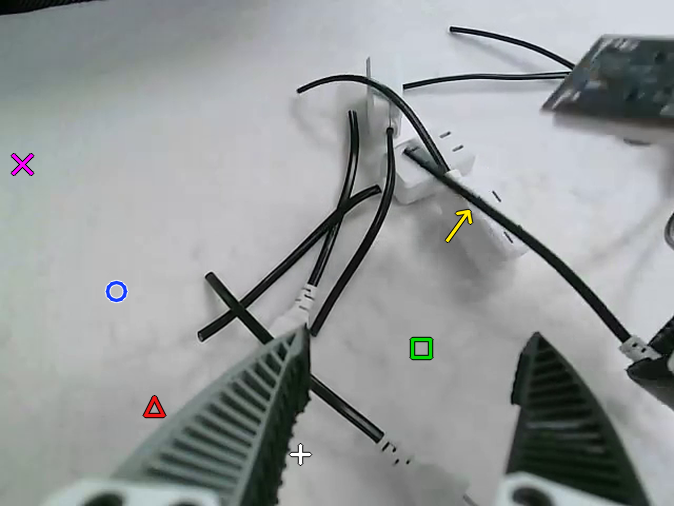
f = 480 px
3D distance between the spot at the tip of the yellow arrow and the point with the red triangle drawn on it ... 17.8 cm
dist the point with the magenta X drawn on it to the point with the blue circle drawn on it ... 10.3 cm
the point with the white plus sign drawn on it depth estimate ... 21.2 cm
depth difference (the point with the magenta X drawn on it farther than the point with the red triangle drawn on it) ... 5.7 cm
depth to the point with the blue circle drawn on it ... 24.5 cm
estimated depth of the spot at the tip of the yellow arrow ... 24.4 cm
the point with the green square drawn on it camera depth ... 22.9 cm
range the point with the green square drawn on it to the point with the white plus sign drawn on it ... 7.4 cm
